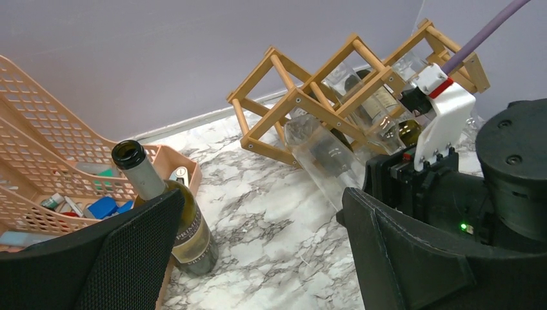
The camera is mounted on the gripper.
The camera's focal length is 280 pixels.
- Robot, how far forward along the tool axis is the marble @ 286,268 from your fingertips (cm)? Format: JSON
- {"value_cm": 8.0}
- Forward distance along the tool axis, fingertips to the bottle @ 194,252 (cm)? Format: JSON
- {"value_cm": 6.8}
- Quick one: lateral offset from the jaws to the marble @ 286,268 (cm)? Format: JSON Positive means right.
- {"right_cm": 2.5}
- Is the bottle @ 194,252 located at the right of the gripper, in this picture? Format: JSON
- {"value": false}
